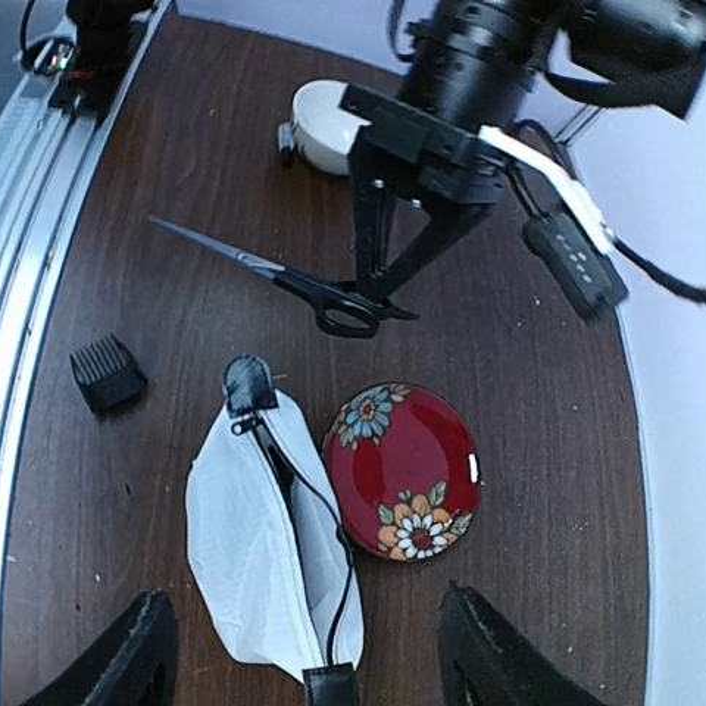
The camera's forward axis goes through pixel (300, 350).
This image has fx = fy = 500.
In the camera frame (x right, y down, z forward), what are the coordinates of the white zip pouch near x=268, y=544 if the origin is placed at the point where the gripper's fingertips meet? Use m.

(-0.022, 0.072, 0.215)

